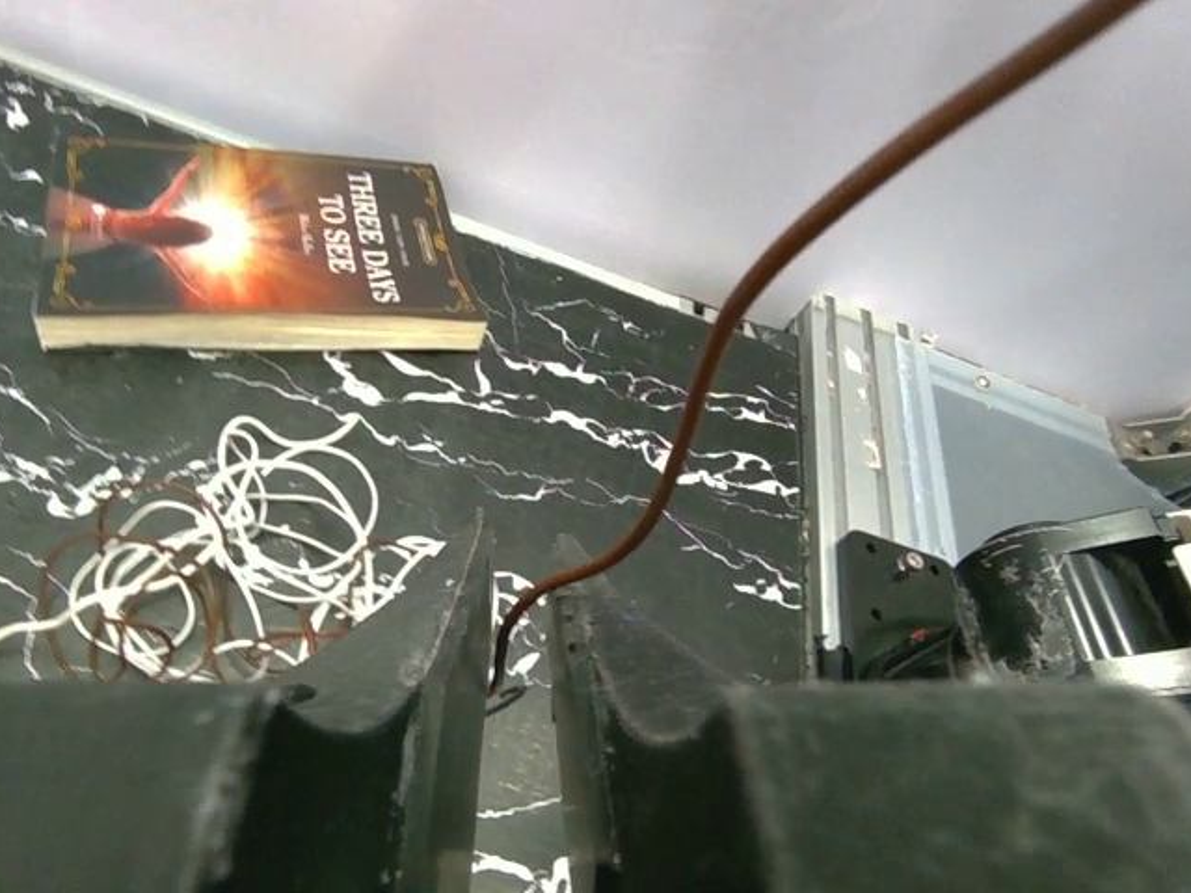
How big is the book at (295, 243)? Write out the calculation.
Physical size: about 20.5 cm
Opposite edges: (45, 242), (453, 244)
Size in pixels = sqrt((453 - 45)^2 + (244 - 242)^2) = 408 px
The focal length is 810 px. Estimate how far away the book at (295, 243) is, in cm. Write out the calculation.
Depth = focal length * physical size / size in pixels = 810 * 20.5 / 408 = 40.7 cm
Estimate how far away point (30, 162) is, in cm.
42.0
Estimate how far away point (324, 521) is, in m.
0.356
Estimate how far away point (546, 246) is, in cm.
54.2
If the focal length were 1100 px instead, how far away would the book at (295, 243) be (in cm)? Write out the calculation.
Depth = focal length * physical size / size in pixels = 1100 * 20.5 / 408 = 55.3 cm
